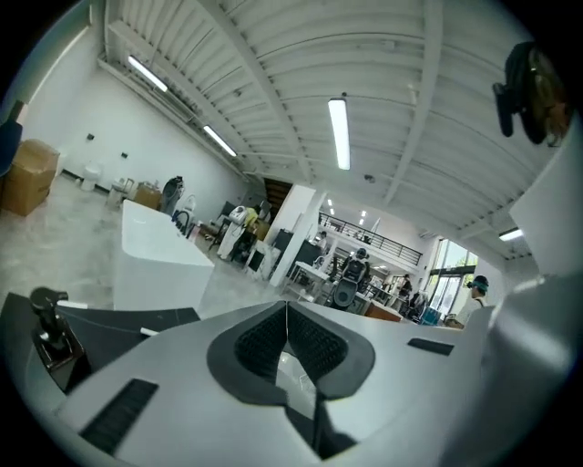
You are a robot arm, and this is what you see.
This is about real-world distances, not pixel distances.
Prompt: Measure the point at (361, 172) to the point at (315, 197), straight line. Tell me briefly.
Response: approx 1.20 metres

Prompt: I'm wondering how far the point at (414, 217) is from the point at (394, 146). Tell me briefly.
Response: Straight line: 1.77 metres.

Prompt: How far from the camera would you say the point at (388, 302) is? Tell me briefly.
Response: 2.33 metres from the camera.

